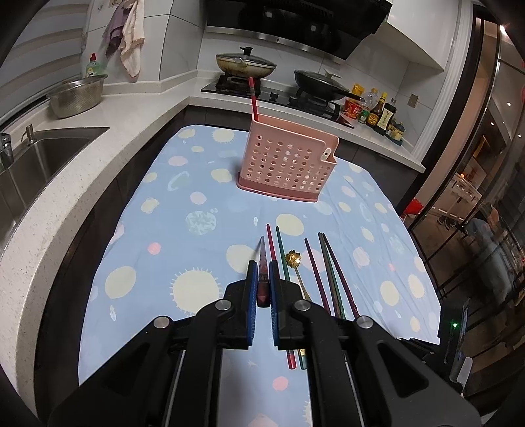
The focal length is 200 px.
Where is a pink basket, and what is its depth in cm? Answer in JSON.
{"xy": [283, 165], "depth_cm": 37.8}
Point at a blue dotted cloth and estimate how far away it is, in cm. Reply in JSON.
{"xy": [188, 232], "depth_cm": 29.9}
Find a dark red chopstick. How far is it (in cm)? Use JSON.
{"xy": [250, 79], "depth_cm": 32.1}
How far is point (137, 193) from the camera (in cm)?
32.3
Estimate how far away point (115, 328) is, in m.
0.16
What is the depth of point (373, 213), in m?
0.48
